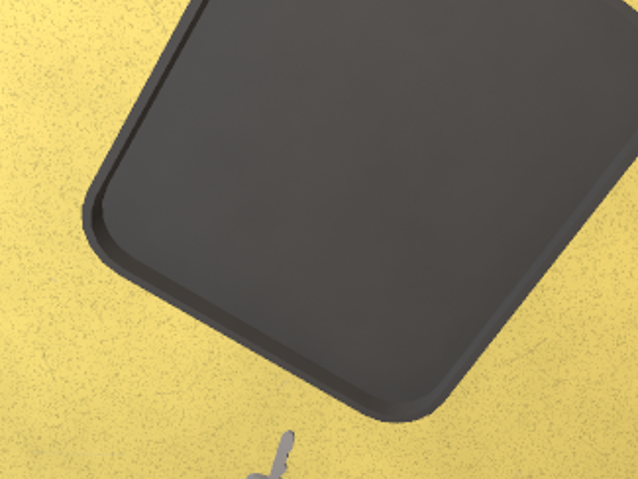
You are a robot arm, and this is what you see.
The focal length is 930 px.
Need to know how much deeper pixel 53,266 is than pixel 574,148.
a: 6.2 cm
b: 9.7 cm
a
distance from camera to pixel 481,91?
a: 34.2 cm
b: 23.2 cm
a
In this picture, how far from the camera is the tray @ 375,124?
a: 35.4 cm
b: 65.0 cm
a
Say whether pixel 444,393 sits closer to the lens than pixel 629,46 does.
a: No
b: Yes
a
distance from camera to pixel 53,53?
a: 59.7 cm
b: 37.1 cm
b
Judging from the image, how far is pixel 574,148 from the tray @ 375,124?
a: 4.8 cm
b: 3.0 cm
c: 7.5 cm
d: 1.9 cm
c
